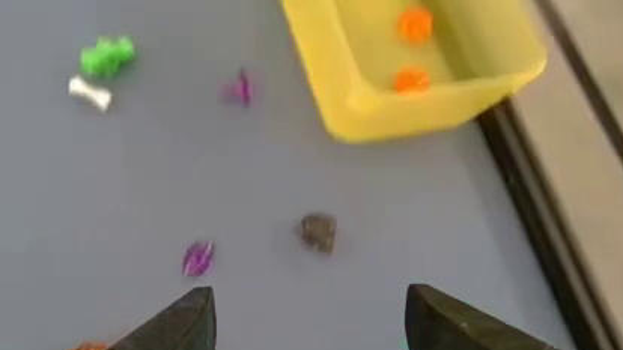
> If I'm looking through this camera, how far away is the white bone @ (82, 90)?
0.29 m.
> What side-to-side motion aligns the claw with the white bone @ (82, 90)?
Left by 0.12 m.
> Seen from my wrist camera, is the white bone @ (82, 90) above or below my line, and how far?
Up by 0.03 m.
